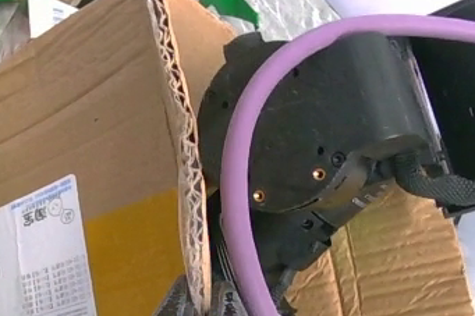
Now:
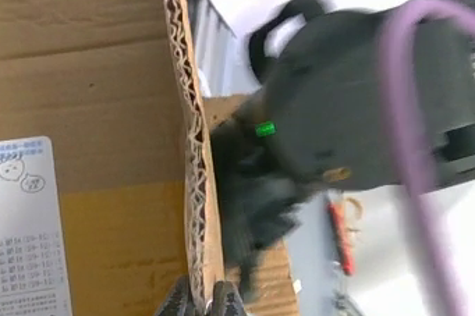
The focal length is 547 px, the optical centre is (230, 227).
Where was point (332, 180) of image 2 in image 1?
moved
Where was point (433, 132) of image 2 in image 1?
moved
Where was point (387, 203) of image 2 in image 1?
out of view
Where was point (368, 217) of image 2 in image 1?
out of view
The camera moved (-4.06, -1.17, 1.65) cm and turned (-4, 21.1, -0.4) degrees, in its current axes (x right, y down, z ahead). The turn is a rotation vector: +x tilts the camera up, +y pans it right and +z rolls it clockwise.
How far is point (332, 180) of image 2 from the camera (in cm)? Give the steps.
Match in image 1: it moved, so can't triangulate
Depth: about 18.5 cm
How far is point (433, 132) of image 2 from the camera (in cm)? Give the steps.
Match in image 1: it moved, so can't triangulate
Depth: about 17.6 cm
